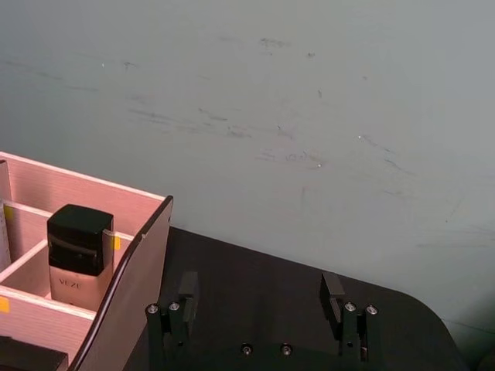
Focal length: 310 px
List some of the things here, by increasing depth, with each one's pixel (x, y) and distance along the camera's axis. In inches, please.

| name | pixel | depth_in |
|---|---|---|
| pink wooden organizer box | [104, 339] | 8.0 |
| black and beige bottle | [80, 239] | 8.2 |

